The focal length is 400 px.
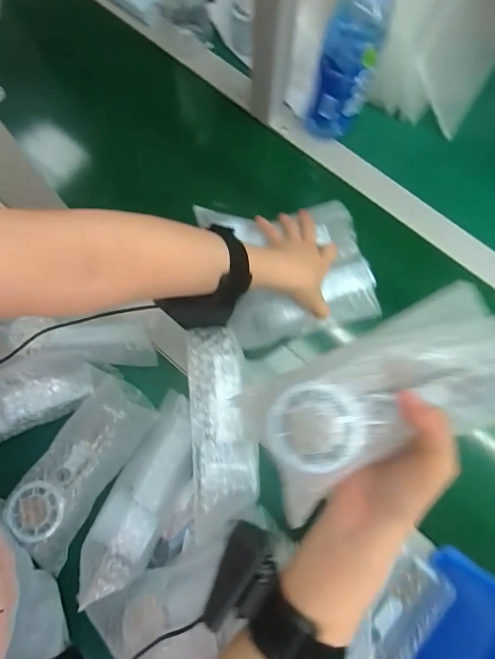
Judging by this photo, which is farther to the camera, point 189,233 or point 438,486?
point 189,233

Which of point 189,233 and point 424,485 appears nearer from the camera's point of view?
point 424,485

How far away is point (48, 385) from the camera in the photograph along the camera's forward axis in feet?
1.418

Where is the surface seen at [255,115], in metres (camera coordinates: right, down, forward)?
(0.011, -0.311, 0.584)

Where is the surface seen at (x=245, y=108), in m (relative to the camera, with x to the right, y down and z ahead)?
(-0.004, -0.326, 0.592)

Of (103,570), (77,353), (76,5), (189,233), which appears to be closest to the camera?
(189,233)

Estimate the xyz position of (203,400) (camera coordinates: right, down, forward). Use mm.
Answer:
(-47, 75, 417)

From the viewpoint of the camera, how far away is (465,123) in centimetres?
58.6

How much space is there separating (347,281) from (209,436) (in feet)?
0.833

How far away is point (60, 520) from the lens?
39.8 centimetres

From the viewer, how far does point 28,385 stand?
0.424 metres

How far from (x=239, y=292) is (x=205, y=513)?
0.224m

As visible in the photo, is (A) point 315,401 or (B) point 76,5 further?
(B) point 76,5

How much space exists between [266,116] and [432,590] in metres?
0.609

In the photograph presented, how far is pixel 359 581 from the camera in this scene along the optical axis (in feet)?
0.784

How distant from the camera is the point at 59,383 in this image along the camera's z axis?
43.7cm

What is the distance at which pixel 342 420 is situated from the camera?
250 mm

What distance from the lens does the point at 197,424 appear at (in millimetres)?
411

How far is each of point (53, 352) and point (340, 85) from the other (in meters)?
0.465

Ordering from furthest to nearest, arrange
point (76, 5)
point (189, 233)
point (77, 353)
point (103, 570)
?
point (76, 5) → point (77, 353) → point (103, 570) → point (189, 233)

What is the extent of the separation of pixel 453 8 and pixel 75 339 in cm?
67.1

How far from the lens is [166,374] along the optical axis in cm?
50.6

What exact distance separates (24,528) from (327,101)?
1.996 feet
